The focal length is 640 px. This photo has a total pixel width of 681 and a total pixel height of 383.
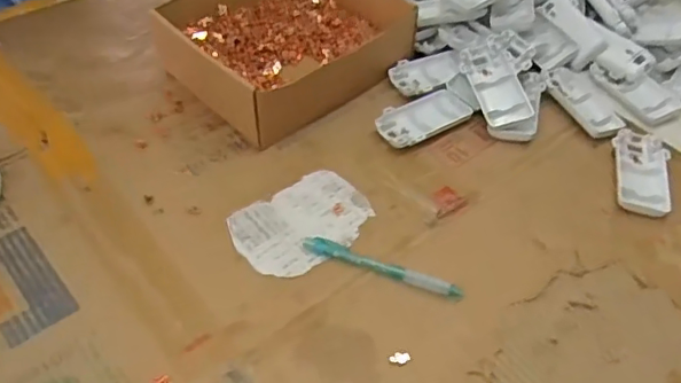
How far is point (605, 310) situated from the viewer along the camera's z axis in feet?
1.632

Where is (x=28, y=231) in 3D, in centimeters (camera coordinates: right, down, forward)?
(-25.3, 3.2, 51.6)

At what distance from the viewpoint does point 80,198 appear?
1.774 ft

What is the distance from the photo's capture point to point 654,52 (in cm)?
68.2

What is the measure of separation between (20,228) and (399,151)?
33.0cm

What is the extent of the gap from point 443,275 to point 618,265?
0.487 feet

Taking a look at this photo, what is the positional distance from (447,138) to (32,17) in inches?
18.94

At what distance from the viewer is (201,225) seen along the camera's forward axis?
0.530 m

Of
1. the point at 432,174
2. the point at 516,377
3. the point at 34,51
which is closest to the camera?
the point at 516,377

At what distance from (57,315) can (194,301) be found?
98 millimetres

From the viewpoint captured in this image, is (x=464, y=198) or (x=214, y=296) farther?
(x=464, y=198)

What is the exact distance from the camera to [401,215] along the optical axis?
544 millimetres

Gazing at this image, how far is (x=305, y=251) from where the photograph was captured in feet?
1.692

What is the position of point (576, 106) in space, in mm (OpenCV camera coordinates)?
(234, -85, 634)

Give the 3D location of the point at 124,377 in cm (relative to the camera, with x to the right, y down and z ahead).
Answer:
(-14.9, 12.8, 43.9)

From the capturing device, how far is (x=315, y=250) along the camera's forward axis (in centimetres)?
51.5

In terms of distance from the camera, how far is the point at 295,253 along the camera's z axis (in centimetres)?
51.4

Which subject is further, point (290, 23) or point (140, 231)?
point (290, 23)

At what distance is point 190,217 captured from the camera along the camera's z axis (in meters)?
0.535

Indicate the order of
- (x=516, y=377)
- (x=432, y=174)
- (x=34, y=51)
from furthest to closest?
(x=34, y=51) → (x=432, y=174) → (x=516, y=377)

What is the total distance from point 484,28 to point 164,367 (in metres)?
0.470

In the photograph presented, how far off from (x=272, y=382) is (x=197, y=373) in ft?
0.172

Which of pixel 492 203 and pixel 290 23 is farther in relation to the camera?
pixel 290 23
